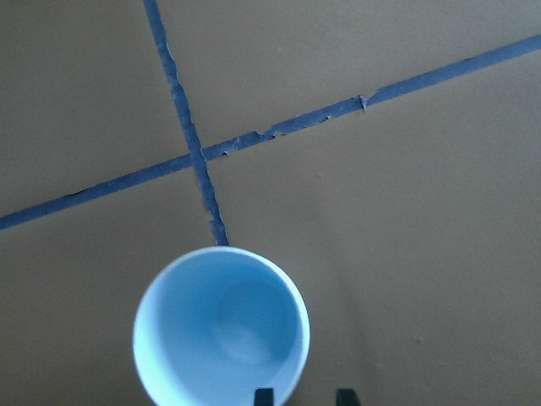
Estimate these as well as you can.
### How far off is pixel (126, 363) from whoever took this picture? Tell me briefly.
The depth is 27.0 centimetres.

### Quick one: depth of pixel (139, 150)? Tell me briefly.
Pixel (139, 150) sits about 28.7 centimetres away.

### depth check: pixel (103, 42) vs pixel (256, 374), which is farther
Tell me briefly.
The more distant is pixel (103, 42).

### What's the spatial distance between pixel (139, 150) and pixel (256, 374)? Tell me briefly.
Looks like 17.5 centimetres.

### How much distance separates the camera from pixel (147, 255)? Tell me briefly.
Around 27.7 centimetres.

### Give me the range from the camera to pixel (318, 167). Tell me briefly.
The camera is 27.3 centimetres from pixel (318, 167).

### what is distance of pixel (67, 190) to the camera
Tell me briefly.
28.9 centimetres from the camera.

